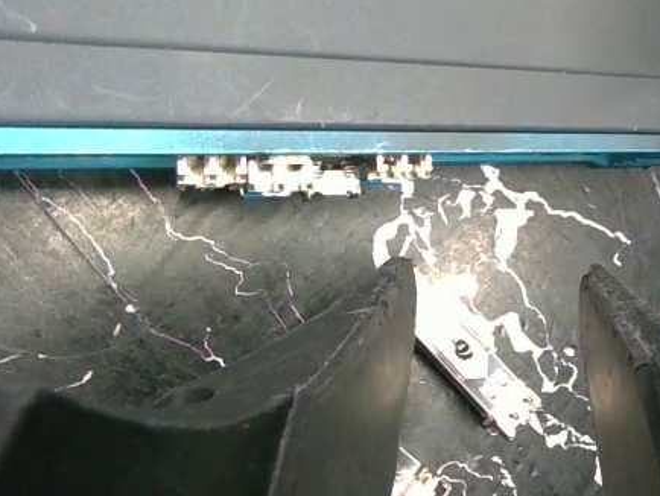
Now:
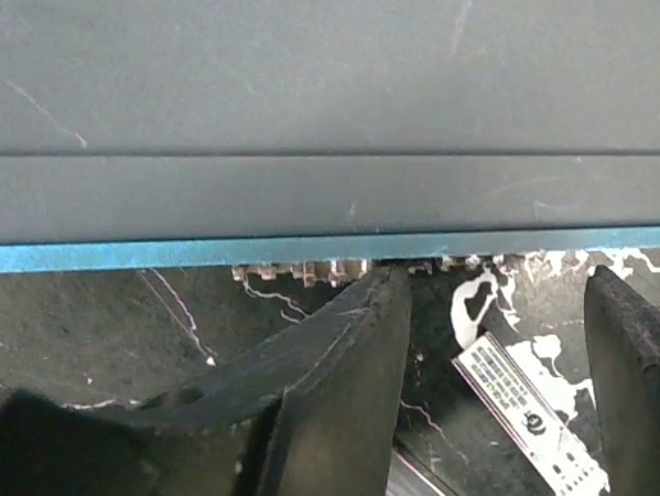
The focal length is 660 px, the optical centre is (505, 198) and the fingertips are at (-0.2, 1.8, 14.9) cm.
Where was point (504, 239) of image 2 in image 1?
[434, 139]
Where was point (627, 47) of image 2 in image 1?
out of view
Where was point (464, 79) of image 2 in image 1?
out of view
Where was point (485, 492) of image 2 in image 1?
[420, 432]
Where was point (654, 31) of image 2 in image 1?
out of view
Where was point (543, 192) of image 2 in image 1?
[465, 98]
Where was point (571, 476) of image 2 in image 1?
[501, 398]
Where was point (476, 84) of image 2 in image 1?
[403, 2]
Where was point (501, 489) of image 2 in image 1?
[433, 429]
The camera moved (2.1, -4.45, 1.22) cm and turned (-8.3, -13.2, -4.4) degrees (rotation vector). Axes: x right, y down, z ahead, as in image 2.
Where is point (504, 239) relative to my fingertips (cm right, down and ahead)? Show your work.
In image 1: (434, 139)
Lens distortion: small
Without the rotation = (434, 139) rotated by (8.3, 13.2, 4.4) degrees = (596, 41)
Disparity in y = 41 - 239 = -198 px
Pixels from centre = 41 - 198 = -157 px
Depth = (focal length · move down - pixels from centre · move ahead) / disparity = (660 · (-4.45) - (-157) · 1.22) / (-198) = (-2937 - (-191.54)) / (-198) = -2745.46 / (-198) = 13.9 cm
Right of the camera = (x - centre x) · depth / focal length = (504 - 505) · 13.9 / 660 = 0.0 cm
Down from the camera = (y - centre y) · depth / focal length = (239 - 198) · 13.9 / 660 = 0.9 cm
Offset = (right, down, depth) - fingertips = (0.0, 0.9, 13.9) - (-0.2, 1.8, 14.9) = (0.2, -0.9, -1.0) cm
Between the fingers? maybe
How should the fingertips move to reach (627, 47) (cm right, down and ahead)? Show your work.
In image 1: out of view, so can't triangulate
Estimated depth ≈ 14.1 cm
Right of the camera = (x - centre x) · depth / focal length = (627 - 505) · 14.1 / 660 = 2.6 cm
Down from the camera = (y - centre y) · depth / focal length = (47 - 198) · 14.1 / 660 = -3.2 cm
Offset = (right, down, depth) - fingertips = (2.6, -3.2, 14.1) - (-0.2, 1.8, 14.9) = (2.8, -5.0, -0.8) cm
Between the fingers? no
